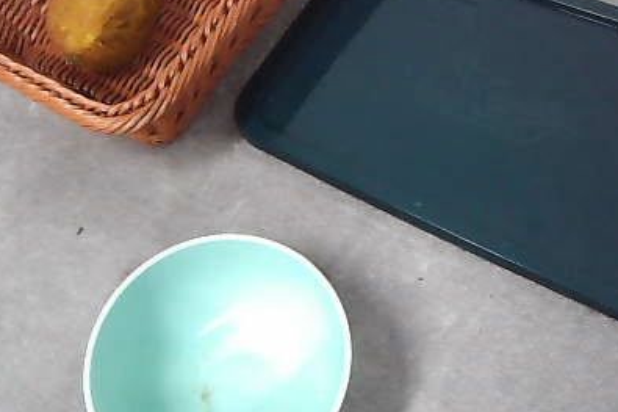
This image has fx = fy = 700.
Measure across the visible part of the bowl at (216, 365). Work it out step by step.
Actual span ≈ 12.1 cm
Edges: (83, 382), (351, 345)
Span in pixels = √((351 − 83)² + (382 − 345)²) = 271 px
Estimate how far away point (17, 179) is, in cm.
43.9
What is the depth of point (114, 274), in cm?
39.8
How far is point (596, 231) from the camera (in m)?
0.34
